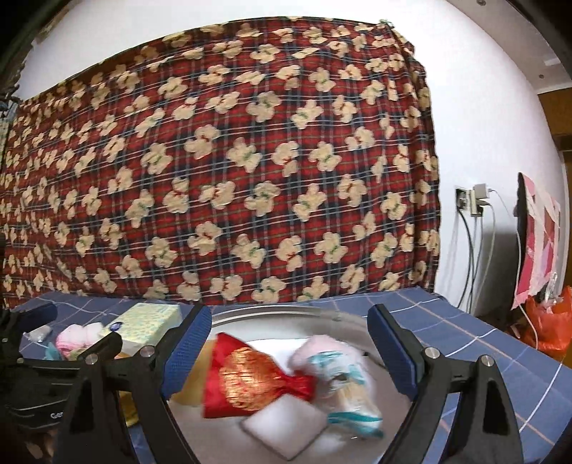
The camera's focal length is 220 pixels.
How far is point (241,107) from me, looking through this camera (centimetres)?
39.9
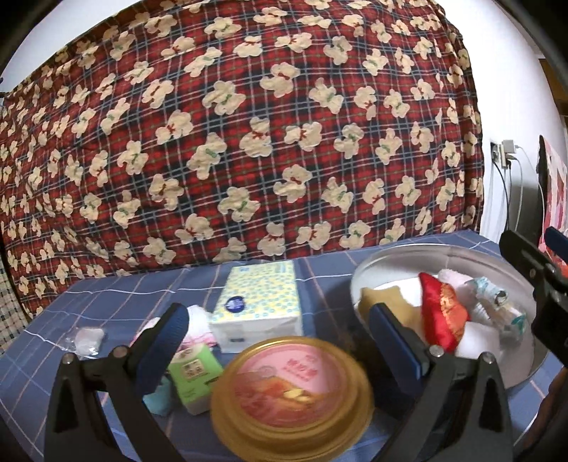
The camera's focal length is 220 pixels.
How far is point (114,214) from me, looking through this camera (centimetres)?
36.7
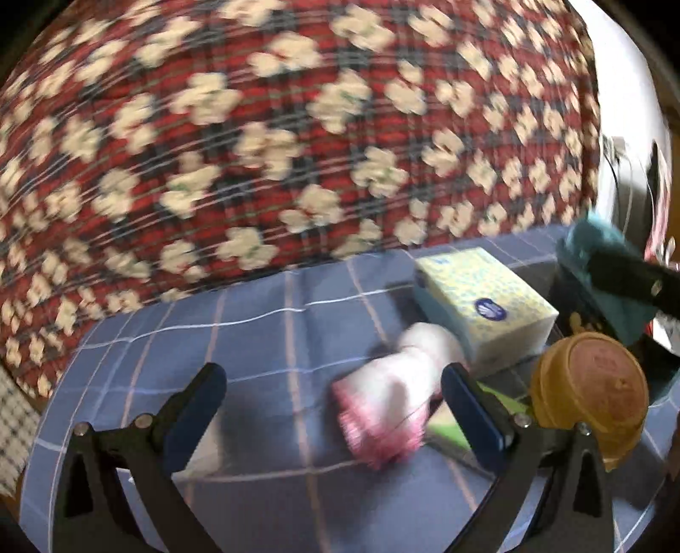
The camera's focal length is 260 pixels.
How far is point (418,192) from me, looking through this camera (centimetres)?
34.7
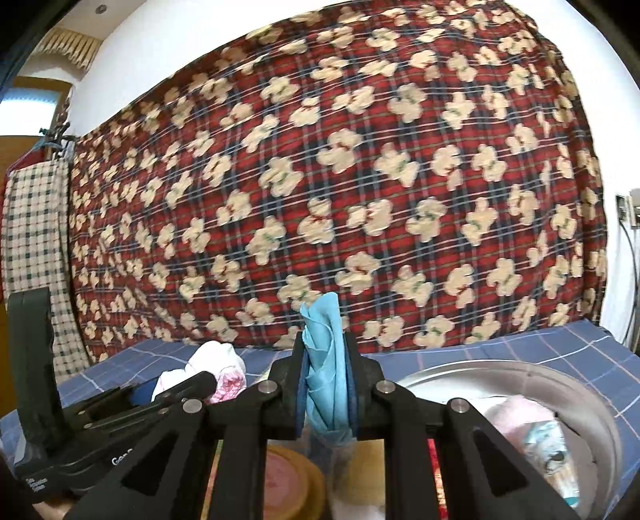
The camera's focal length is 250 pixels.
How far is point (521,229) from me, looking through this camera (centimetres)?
33.9
